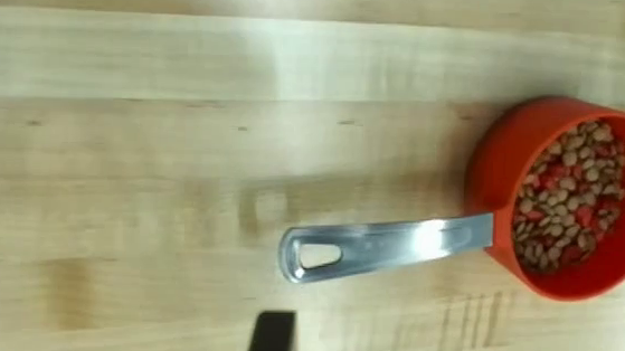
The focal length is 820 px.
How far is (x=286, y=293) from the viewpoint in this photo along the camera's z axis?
298 mm

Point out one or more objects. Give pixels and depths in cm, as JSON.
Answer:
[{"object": "wooden table", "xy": [103, 328], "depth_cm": 28.2}]

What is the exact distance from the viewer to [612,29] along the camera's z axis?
0.31 metres

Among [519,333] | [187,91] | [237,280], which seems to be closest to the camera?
[187,91]

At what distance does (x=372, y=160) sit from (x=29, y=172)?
114mm

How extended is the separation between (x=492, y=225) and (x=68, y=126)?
14.1 cm

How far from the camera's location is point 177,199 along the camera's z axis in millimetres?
278

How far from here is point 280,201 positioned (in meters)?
0.29

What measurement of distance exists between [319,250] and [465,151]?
6.8 cm

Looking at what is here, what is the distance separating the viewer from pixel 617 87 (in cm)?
32.1

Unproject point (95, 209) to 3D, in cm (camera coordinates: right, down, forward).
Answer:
(-7.0, 1.2, 27.2)

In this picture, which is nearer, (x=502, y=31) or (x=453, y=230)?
(x=453, y=230)

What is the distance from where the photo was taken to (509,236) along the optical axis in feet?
0.92

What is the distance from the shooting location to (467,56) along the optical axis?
29.6 centimetres

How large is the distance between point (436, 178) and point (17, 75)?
0.14 meters

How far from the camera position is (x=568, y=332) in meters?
0.35

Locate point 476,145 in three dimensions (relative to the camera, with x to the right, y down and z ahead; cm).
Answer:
(6.2, -1.1, 30.6)

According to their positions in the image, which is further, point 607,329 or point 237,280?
point 607,329
